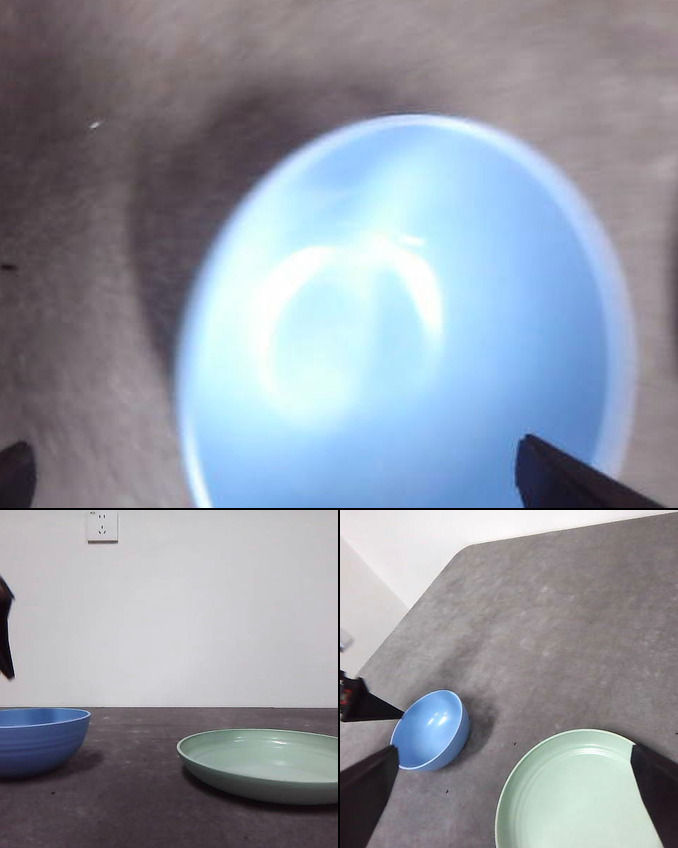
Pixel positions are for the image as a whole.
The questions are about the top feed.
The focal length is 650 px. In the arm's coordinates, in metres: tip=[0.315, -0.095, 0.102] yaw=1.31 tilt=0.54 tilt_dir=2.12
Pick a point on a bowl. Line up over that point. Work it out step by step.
Bowl: at (403, 374)
Going straight down, the gripper lands at: (181, 404)
Error right in the image ≈ 0.079 m
Error up in the image ≈ 0.007 m
Image right, in the arm's axes = (cos(yaw), sin(yaw)) = (cos(1.31), sin(1.31)) = (0.258, 0.966)
Image up, in the arm's axes = (-sin(yaw), cos(yaw)) = (-0.966, 0.258)
Move = error right · image right + error up · image up = 0.079 · (0.258, 0.966) + 0.007 · (-0.966, 0.258) = (0.014, 0.078) m
Goal = tip + move = (0.315, -0.095) + (0.014, 0.078) = (0.329, -0.017) m
Length of the move = √(0.014² + 0.078²) = 0.079 m
Already lined up (within 0.02 m)? 0.079 ≥ 0.02, so no
